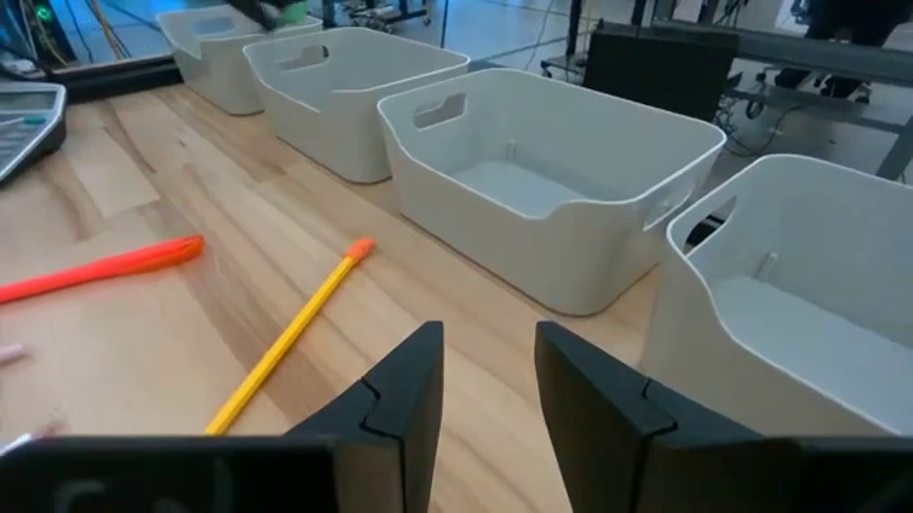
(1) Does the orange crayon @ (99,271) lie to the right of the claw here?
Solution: Nope
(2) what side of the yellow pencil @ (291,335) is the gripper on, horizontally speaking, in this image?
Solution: Right
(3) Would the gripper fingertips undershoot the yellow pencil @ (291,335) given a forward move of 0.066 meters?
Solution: Yep
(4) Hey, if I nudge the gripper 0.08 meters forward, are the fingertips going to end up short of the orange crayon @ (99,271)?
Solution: Yep
